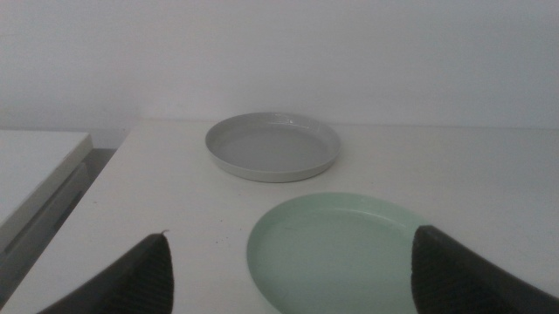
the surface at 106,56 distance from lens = 59 cm.
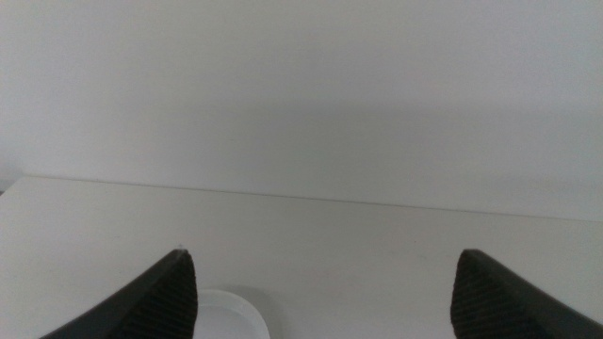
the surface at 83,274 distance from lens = 60 cm.
